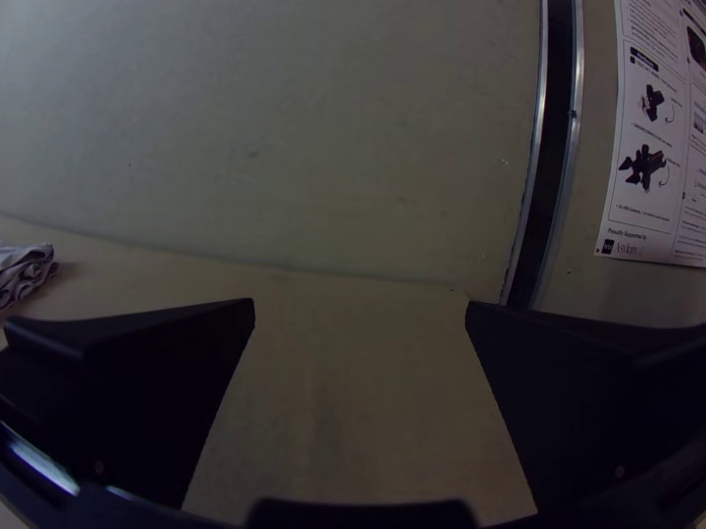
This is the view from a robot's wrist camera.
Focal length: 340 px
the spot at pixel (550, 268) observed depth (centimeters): 60.3
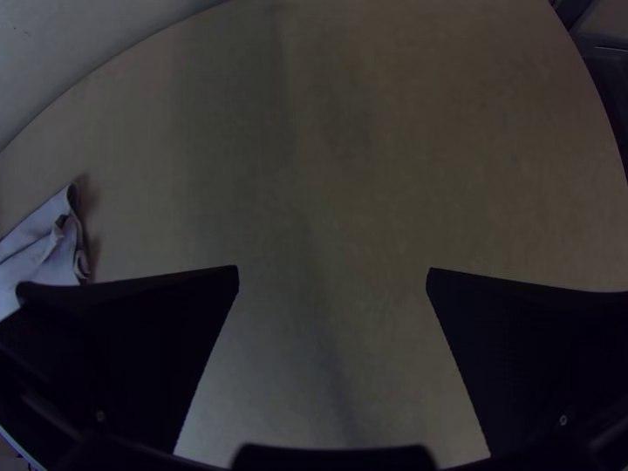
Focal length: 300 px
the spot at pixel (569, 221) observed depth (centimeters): 18.6
